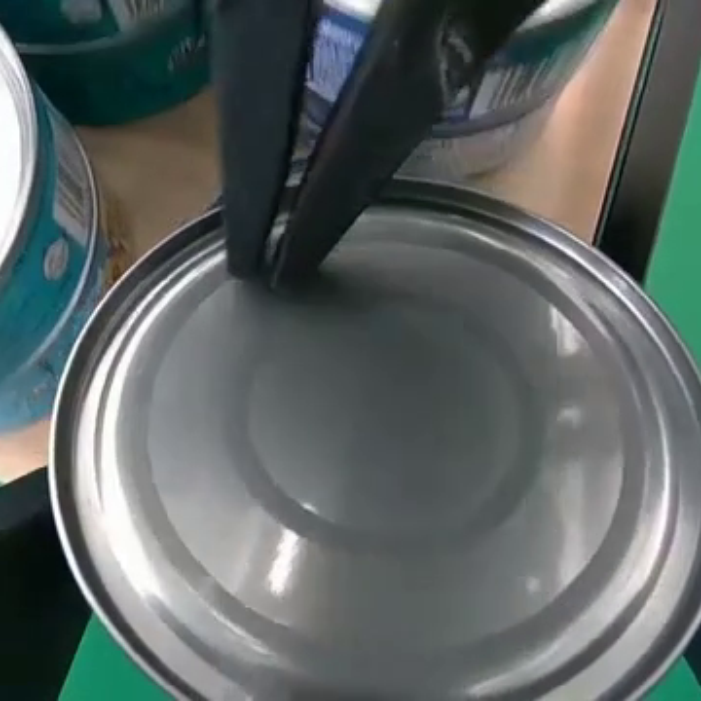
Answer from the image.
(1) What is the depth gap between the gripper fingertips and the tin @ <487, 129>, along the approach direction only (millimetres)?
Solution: The tin @ <487, 129>: 54 mm.
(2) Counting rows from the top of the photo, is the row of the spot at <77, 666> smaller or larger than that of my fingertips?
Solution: The row number is larger for the spot at <77, 666>.
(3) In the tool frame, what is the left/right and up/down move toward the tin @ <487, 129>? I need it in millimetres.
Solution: Shift 29 mm to the right and 55 mm up.
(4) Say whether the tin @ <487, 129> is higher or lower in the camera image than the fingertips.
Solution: In the camera image, the tin @ <487, 129> appears higher than the fingertips.
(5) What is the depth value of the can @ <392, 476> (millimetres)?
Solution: Maybe 77 mm.
